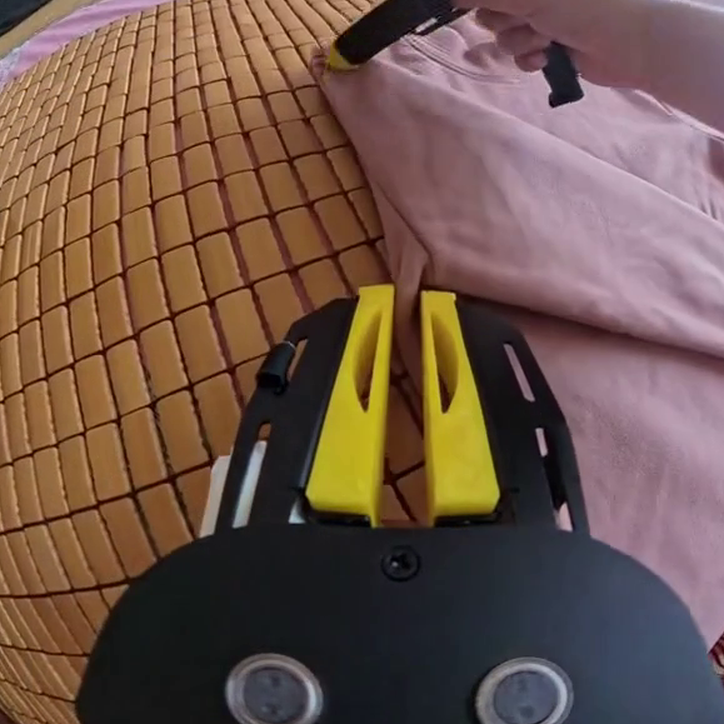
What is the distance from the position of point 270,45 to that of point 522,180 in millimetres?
312

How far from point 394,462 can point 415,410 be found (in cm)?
2.9

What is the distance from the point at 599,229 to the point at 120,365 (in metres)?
0.34

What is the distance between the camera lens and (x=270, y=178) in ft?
0.74

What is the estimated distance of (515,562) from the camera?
0.05m

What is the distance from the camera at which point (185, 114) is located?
0.24 m

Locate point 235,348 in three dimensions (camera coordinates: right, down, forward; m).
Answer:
(-0.072, -0.006, 0.198)

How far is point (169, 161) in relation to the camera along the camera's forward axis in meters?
0.23

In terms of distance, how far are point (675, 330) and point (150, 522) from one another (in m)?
0.34

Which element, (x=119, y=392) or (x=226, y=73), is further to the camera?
(x=226, y=73)

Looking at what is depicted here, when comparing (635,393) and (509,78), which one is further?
(509,78)

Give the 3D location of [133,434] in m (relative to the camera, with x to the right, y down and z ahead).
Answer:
(-0.132, 0.047, 0.185)

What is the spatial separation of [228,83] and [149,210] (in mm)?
160

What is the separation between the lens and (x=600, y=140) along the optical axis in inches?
9.34

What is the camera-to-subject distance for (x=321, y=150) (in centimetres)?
23.5

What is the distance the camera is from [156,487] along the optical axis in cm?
17.8

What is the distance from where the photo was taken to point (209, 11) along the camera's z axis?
0.30m

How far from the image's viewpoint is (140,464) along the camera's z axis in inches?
7.11

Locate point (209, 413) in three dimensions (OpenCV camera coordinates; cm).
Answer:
(-8.4, 3.0, 18.9)

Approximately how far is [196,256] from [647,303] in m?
0.30
